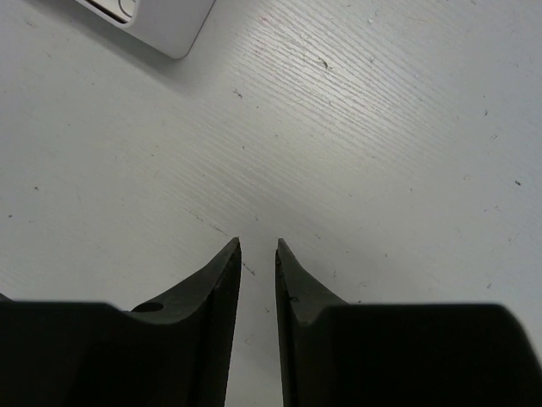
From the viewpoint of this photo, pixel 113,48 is 24.0 centimetres away.
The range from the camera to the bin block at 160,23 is 18.3 centimetres.
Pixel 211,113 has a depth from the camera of 23.9 centimetres.
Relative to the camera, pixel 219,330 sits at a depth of 9.5 centimetres.
